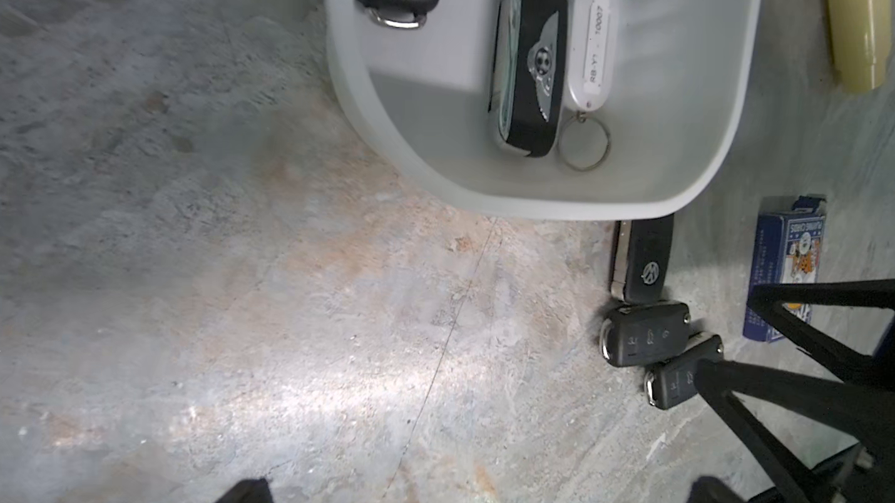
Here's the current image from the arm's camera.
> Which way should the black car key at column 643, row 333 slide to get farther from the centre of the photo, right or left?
right
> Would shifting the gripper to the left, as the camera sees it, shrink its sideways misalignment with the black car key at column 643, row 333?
no
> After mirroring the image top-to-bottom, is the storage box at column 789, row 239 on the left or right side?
right
